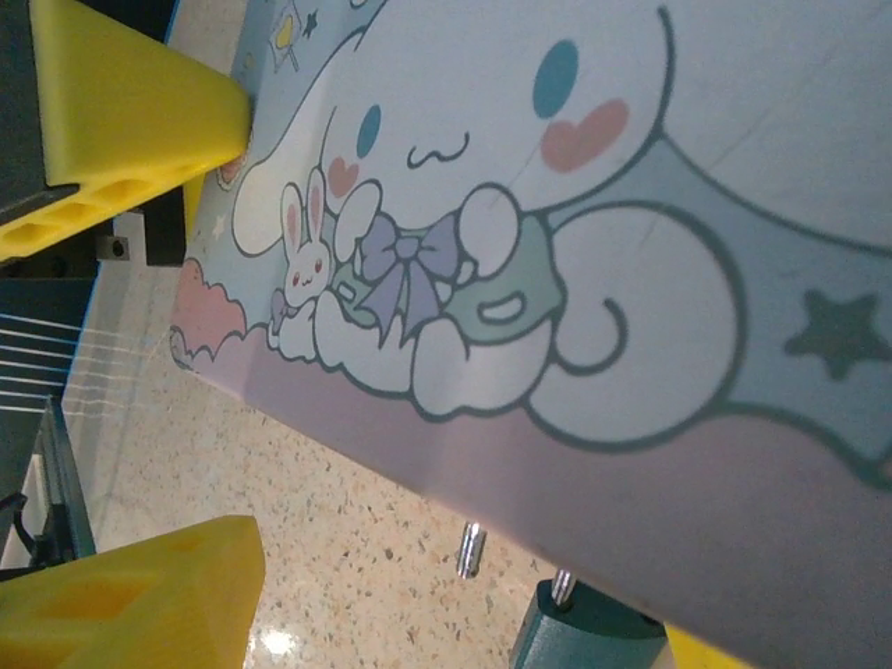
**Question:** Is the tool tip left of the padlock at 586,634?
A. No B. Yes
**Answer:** B

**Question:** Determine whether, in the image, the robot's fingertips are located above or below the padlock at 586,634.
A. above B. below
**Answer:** A

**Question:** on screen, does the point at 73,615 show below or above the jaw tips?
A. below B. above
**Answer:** A

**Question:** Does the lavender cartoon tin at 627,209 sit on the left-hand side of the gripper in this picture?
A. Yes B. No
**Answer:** B

